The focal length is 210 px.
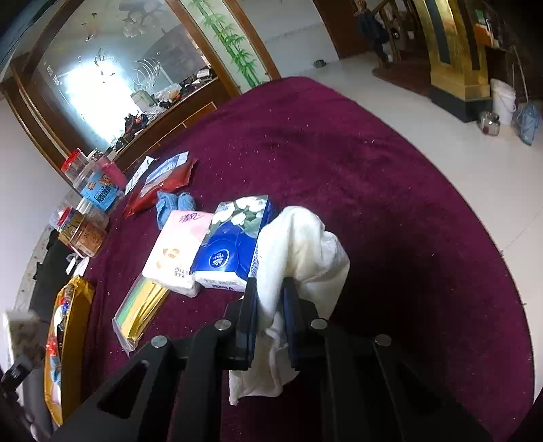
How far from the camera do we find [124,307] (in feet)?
0.580

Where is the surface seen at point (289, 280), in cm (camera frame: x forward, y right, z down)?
(10.7, 1.0, 2.7)

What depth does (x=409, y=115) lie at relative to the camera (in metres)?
1.265

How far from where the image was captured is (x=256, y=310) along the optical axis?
9.4 cm

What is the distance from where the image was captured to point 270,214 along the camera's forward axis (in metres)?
0.163

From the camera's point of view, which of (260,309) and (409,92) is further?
(409,92)

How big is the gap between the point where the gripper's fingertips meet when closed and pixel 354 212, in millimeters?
79

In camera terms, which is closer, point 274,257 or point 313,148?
point 274,257

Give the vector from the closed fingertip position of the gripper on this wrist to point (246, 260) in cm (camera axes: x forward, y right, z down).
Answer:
(0.6, -1.7, -1.5)

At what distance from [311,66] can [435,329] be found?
4.510 meters

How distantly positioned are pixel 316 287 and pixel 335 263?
0.017 metres

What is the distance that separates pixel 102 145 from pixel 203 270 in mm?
1755

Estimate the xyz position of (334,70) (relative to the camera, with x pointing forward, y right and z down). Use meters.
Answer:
(2.685, 1.086, -2.704)

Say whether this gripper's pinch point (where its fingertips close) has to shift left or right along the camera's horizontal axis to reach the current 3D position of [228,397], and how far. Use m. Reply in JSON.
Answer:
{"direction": "left", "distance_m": 0.029}

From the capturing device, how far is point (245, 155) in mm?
284

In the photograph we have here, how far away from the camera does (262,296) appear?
10.1 cm

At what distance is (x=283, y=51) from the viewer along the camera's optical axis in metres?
2.830

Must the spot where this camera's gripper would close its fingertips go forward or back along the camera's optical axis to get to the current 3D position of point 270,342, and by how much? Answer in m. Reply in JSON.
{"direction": "back", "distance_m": 0.033}

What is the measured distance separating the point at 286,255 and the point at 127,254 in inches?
11.96

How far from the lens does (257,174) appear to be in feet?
0.781

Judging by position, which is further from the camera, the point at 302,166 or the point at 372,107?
the point at 372,107

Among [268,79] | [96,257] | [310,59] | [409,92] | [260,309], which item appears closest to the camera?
[260,309]

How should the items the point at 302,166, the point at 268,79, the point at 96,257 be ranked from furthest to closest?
1. the point at 268,79
2. the point at 96,257
3. the point at 302,166

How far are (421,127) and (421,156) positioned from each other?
5.164ft

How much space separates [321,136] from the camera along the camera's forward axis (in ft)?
0.711

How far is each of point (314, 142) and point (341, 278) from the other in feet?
0.538

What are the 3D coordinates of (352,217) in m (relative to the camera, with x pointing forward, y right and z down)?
(0.142, 0.059, -0.008)
